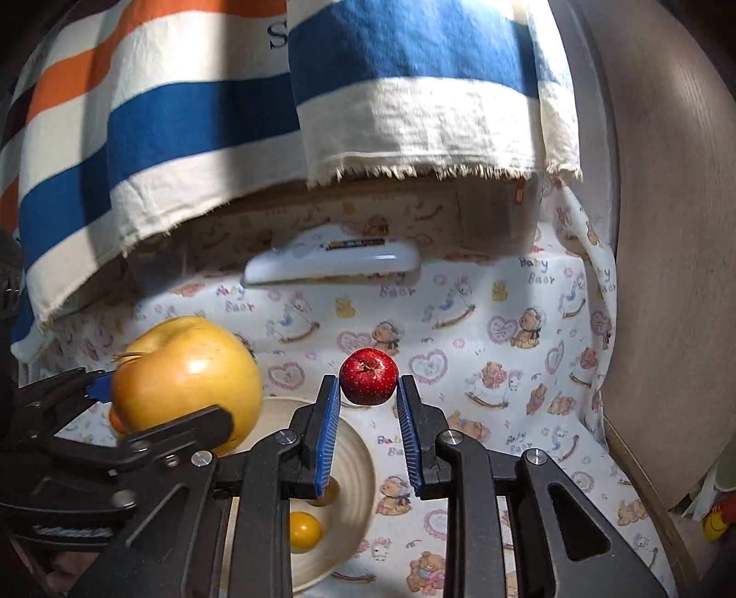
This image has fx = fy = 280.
The estimated depth of the baby-bear printed cloth at (506, 367) from the camera is 22.4 centimeters.
Of the big apple at (184, 382) and the white flat case at (331, 265), the more remote from the camera is the white flat case.
The distance from the camera to the small red apple at (368, 376) is 11.3 centimeters.
When pixel (368, 351) and pixel (498, 393) are compared by distance to the camera, the closer is pixel (368, 351).
The direct distance between the big apple at (184, 382) and pixel (430, 290) works out to 17.8 centimeters.
For pixel (325, 309) versus pixel (169, 394), the deeper object is pixel (325, 309).
The segment joining the baby-bear printed cloth at (506, 367) and the white flat case at (331, 265) has a length of 17.1 centimeters.
distance from the small red apple at (368, 376) to pixel (313, 261) is roughly 11.4 centimeters
